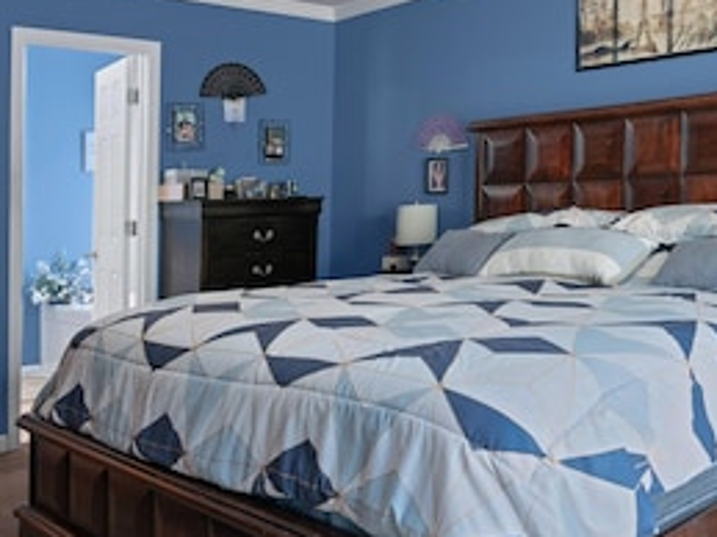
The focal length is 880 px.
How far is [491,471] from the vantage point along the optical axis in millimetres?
1663

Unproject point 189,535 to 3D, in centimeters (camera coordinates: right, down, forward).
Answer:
(-43, 69, 243)

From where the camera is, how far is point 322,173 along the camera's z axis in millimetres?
5917

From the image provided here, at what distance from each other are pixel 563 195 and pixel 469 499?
296 centimetres

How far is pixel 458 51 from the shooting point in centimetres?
507

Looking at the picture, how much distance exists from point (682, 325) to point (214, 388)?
1.22 metres

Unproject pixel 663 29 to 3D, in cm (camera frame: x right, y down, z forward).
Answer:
(146, -115, 398)

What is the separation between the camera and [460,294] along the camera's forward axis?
3108mm

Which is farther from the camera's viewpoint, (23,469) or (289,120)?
(289,120)

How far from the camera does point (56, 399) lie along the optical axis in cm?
302

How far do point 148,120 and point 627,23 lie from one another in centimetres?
278

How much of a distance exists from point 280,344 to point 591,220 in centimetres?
207

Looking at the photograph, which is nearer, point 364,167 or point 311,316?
point 311,316

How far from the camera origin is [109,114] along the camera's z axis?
5683mm

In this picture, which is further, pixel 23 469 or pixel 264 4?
pixel 264 4

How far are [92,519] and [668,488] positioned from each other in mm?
1808

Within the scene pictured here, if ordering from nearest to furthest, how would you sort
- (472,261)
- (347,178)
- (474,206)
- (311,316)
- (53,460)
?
(311,316) < (53,460) < (472,261) < (474,206) < (347,178)

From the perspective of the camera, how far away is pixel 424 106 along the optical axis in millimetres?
5296

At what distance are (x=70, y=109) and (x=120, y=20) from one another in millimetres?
1946

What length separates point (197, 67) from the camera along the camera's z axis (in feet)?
17.5

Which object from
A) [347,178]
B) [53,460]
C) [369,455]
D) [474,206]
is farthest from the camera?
[347,178]

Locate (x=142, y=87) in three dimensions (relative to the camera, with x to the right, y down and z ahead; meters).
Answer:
(-1.25, -1.07, 5.18)

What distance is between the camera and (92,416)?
9.17 feet
